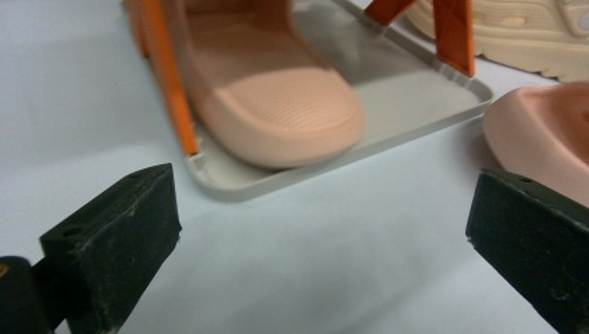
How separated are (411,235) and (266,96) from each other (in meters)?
0.10

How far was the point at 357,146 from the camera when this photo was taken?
0.598 feet

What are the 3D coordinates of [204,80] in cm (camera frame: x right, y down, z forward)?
(-4.9, -4.8, 16.5)

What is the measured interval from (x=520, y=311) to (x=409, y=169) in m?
0.09

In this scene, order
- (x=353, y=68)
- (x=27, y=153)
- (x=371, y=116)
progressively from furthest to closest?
(x=353, y=68), (x=371, y=116), (x=27, y=153)

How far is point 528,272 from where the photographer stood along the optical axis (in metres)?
0.07

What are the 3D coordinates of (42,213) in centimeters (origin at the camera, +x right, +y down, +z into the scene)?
(-11.8, 2.1, 13.9)

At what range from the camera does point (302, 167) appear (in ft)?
0.54

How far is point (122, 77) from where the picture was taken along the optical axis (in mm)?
218

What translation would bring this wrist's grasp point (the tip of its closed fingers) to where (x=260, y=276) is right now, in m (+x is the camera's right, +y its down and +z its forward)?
(-0.025, 0.040, 0.018)

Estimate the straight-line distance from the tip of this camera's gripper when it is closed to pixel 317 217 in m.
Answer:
0.05

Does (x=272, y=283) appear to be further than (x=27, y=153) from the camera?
No

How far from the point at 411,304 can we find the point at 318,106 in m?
0.10

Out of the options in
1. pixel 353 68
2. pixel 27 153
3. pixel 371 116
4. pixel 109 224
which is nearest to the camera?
pixel 109 224

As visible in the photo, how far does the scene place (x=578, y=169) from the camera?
150 millimetres

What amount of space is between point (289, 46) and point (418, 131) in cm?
10.5

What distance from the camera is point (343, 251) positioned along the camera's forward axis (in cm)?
14.4

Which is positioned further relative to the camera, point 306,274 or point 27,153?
point 27,153

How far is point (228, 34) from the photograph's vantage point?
0.698 ft

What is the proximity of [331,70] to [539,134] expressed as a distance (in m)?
0.12

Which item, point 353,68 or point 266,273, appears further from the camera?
point 353,68

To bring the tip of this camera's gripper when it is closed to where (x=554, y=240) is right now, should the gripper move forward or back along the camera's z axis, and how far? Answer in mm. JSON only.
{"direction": "back", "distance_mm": 47}

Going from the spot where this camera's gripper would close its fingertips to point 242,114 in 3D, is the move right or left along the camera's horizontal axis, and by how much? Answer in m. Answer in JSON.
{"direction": "left", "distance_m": 0.036}

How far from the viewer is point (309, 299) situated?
0.13 m

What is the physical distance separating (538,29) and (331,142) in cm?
27.4

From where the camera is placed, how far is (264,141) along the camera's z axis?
5.82 inches

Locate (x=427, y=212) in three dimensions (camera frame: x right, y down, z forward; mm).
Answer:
(73, 25, 166)
